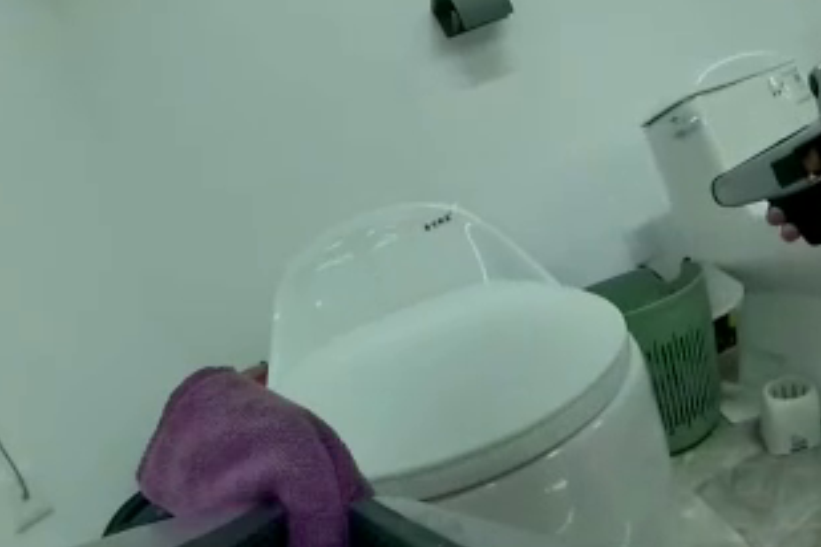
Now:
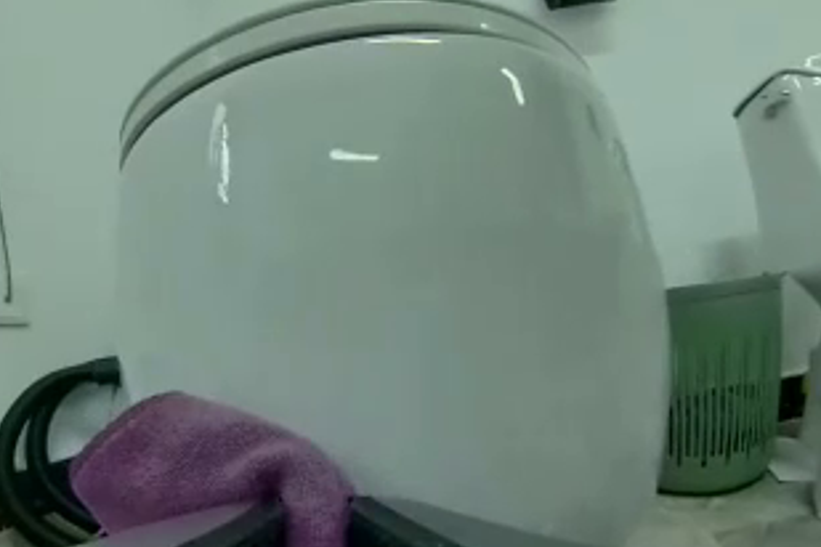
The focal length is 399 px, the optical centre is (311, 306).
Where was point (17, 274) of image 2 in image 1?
[23, 467]
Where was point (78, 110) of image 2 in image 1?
[32, 249]
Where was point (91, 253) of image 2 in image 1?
[85, 403]
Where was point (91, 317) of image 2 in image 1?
[104, 469]
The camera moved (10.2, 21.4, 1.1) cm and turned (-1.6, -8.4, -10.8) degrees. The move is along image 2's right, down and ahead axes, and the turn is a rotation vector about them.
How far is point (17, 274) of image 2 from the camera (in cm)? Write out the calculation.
Same point in image 1: (23, 467)
Lens distortion: too large to triangulate
Depth ≈ 64.8 cm
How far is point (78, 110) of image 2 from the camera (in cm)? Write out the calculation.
Same point in image 1: (32, 249)
Lens distortion: too large to triangulate
Depth ≈ 78.3 cm
